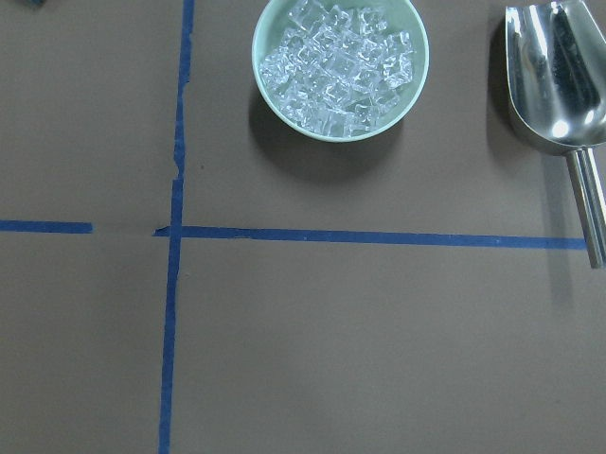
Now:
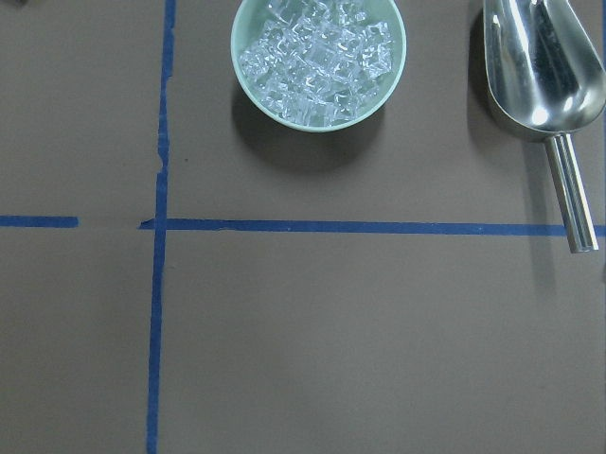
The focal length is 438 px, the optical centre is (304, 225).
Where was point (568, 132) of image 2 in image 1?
[590, 147]
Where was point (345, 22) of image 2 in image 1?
[365, 31]
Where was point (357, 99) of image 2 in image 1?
[378, 110]
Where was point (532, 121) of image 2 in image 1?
[553, 134]
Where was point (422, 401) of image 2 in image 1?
[437, 414]
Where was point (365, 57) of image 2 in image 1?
[385, 67]
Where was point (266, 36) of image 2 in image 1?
[286, 44]
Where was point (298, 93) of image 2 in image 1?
[318, 102]
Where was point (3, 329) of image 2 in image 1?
[15, 335]
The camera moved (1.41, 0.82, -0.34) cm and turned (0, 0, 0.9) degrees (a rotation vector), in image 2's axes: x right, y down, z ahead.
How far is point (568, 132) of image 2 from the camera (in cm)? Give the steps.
In image 1: (590, 147)
Lens distortion: small
Without the rotation = (590, 147) rotated by (0, 0, -0.9) degrees = (589, 143)
Shift in x = 589 - 568 = 21 px
Pixels from centre = 589 - 304 = 285 px
Depth = (focal length * move right - pixels from centre * move ahead) / shift = (438 * 1.41 - 285 * (-0.34)) / 21 = (617.58 - (-96.9)) / 21 = 714.48 / 21 = 34.0 cm
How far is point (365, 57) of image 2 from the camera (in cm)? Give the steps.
In image 1: (385, 67)
Lens distortion: small
Without the rotation = (385, 67) rotated by (0, 0, -0.9) degrees = (383, 66)
Shift in x = 383 - 365 = 18 px
Pixels from centre = 383 - 304 = 79 px
Depth = (focal length * move right - pixels from centre * move ahead) / shift = (438 * 1.41 - 79 * (-0.34)) / 18 = (617.58 - (-26.86)) / 18 = 644.44 / 18 = 35.8 cm
